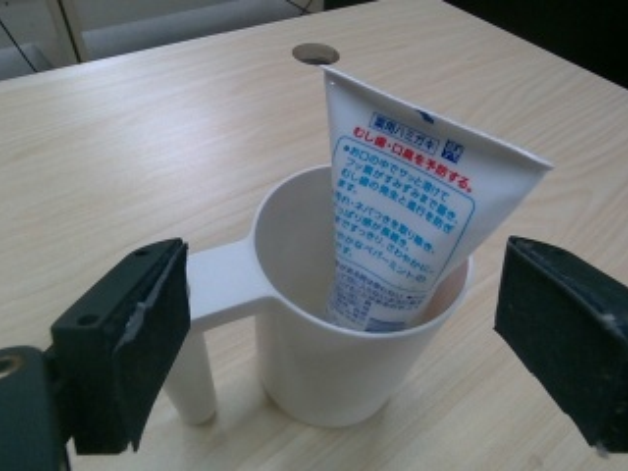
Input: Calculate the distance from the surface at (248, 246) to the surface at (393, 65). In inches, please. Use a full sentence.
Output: The Euclidean distance from the surface at (248, 246) to the surface at (393, 65) measures 14 inches.
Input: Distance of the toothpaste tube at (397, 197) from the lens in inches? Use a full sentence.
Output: Measured from the camera, the toothpaste tube at (397, 197) is 5 inches away.
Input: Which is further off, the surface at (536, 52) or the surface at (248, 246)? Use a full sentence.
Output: For the surface at (536, 52) versus the surface at (248, 246), the deeper object is the surface at (536, 52).
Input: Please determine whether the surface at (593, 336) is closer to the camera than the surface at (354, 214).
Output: Yes.
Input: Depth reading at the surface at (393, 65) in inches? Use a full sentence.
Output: The range from the camera to the surface at (393, 65) is 17 inches.
